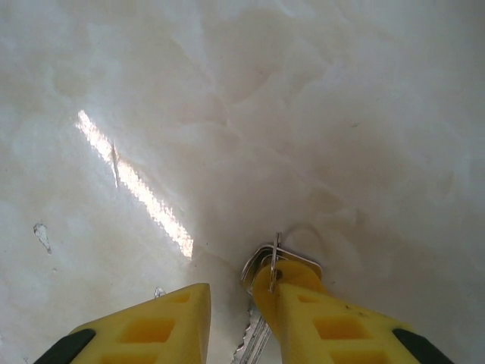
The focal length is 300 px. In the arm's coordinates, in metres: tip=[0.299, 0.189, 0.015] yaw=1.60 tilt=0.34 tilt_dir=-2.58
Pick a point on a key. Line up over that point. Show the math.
Key: pixel (274, 260)
Spot straight below the gripper: (247, 289)
Gap right in the picture ≈ 0.008 m
Gap up in the picture ≈ 0.011 m
Picture right, in the arm's axes = (cos(yaw), sin(yaw)) = (cos(1.60), sin(1.60)) = (-0.029, 1.000)
Picture up, in the arm's axes = (-sin(yaw), cos(yaw)) = (-1.000, -0.029)
Move = gap right × picture right + gap up × picture up = 0.008 × (-0.029, 1.000) + 0.011 × (-1.000, -0.029) = (-0.011, 0.008) m
Goal = tip + move = (0.299, 0.189) + (-0.011, 0.008) = (0.288, 0.197) m
Distance to move = √((-0.011)² + 0.008²) = 0.014 m
Already lined up (within 0.02 m)? 0.014 < 0.02, so yes
